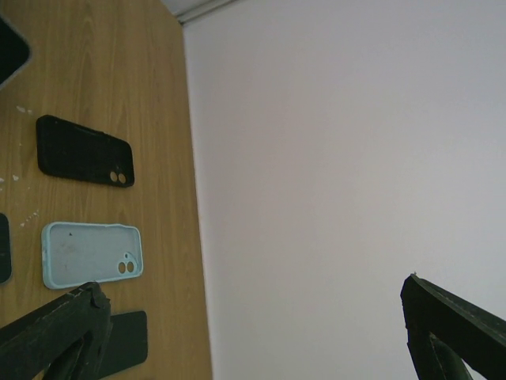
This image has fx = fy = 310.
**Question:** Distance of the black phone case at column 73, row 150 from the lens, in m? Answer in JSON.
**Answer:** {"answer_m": 0.402}

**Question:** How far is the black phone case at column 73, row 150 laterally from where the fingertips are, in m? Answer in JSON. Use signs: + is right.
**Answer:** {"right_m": -0.238}

